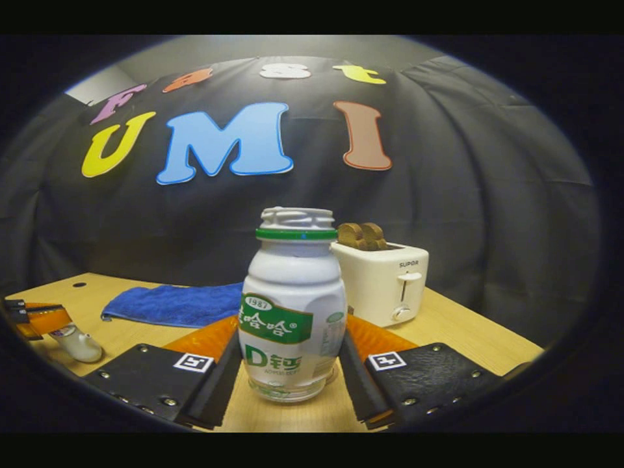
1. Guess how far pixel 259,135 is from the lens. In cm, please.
43.4
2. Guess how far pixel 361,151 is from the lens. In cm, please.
49.3
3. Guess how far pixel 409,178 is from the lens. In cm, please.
53.0
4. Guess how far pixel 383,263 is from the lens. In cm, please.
26.8
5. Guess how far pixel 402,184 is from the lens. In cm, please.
53.0
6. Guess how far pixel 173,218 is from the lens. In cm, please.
42.4
